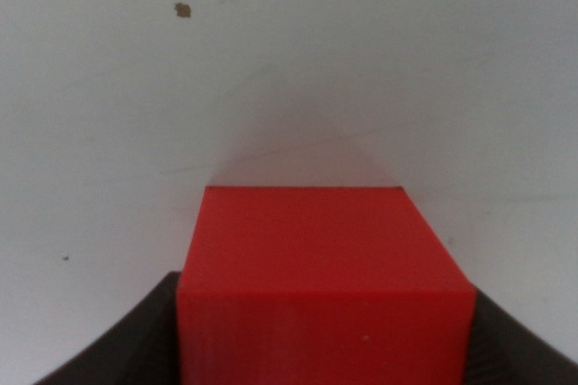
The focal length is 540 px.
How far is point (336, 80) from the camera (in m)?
0.12
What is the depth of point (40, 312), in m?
0.14
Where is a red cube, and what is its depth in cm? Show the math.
Position in the image: (327, 293)
Edge pixels: (179, 286), (471, 286)
Size in pixels = 471 - 179 = 292 px
Physical size ~ 5.1 cm
Distance from the camera = focal length * physical size / size in pixels = 540 * 5.1 / 292 = 9.4 cm
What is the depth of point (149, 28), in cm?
11.8
